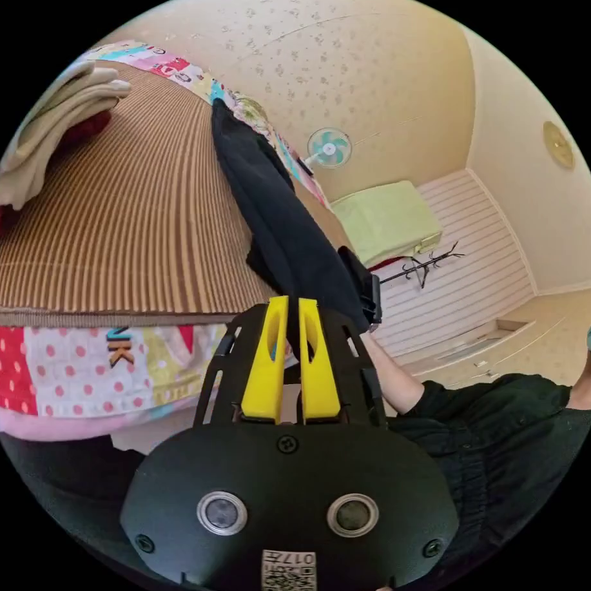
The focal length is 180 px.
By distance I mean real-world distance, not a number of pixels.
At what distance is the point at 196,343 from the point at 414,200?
2.27m

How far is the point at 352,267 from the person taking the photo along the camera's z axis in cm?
77.0

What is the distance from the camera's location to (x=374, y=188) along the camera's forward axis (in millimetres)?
1716

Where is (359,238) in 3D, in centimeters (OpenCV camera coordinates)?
(68.2, -61.9, 183.6)

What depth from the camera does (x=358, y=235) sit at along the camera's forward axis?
184.0 cm

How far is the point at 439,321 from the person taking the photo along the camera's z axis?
174.8 centimetres

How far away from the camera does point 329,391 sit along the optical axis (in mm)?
66

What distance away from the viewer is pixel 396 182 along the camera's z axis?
1671mm

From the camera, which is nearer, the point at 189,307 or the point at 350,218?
the point at 189,307

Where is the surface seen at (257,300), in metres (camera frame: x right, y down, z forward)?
(-0.058, 0.007, 0.274)

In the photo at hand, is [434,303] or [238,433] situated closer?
[238,433]

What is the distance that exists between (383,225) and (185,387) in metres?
2.06

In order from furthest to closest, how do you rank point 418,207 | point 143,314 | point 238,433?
point 418,207, point 143,314, point 238,433

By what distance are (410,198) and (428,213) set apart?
25.3 cm

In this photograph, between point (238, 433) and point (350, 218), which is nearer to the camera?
point (238, 433)

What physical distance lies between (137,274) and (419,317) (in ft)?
7.89

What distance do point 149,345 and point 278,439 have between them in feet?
0.52

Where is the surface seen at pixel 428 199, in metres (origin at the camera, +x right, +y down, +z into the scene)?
(1.618, -1.195, 1.693)

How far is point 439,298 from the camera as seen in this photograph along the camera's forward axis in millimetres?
1750

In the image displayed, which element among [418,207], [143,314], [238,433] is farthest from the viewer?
[418,207]

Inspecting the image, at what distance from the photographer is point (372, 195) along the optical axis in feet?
5.67

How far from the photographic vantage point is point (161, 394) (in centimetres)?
13.0

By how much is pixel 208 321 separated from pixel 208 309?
1.4 cm
